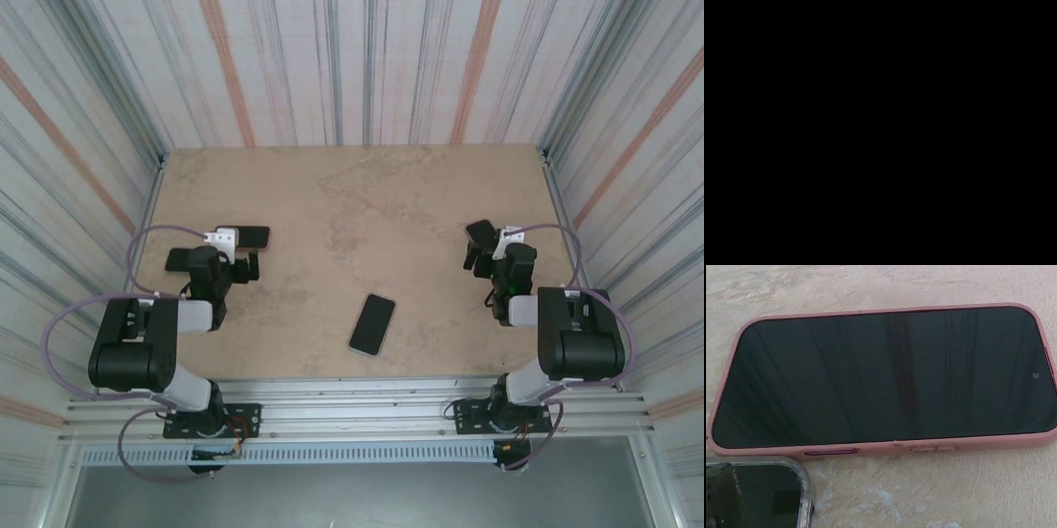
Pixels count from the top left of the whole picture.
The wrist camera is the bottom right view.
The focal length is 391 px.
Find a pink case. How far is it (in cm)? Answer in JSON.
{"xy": [889, 377], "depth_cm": 17.3}
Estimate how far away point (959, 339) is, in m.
0.184
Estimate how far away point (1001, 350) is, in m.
0.180
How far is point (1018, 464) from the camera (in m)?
0.158
